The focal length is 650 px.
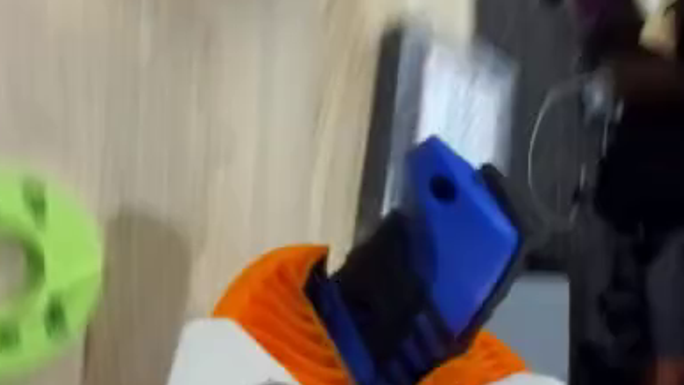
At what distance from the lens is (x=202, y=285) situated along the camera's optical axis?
35.2 cm

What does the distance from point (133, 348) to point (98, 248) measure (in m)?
0.062

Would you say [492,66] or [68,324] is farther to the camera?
[492,66]

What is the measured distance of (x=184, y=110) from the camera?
13.80 inches

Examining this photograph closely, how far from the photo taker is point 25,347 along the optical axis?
26.3 cm

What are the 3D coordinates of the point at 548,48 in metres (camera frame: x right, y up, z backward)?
(0.832, 0.579, -2.627)

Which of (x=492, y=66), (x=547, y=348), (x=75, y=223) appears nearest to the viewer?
(x=75, y=223)

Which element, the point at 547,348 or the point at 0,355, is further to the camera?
the point at 547,348

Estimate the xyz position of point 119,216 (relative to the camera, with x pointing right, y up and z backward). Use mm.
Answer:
(-109, -12, -319)

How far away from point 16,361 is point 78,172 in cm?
9.1

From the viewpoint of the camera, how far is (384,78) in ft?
1.509

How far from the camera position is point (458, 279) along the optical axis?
161 mm

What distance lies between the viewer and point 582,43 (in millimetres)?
2876

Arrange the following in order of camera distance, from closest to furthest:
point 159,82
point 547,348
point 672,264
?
1. point 159,82
2. point 547,348
3. point 672,264

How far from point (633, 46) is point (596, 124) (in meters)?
0.365

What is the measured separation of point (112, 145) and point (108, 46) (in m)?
0.049

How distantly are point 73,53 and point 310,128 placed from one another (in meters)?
0.154

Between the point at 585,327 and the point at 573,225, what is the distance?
0.452 metres

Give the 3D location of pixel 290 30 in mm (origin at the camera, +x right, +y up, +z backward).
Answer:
(-32, 101, -411)

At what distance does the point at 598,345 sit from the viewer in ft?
8.934

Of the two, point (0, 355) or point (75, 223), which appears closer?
point (0, 355)

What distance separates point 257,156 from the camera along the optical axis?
38.5 cm

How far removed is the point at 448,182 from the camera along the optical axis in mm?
166
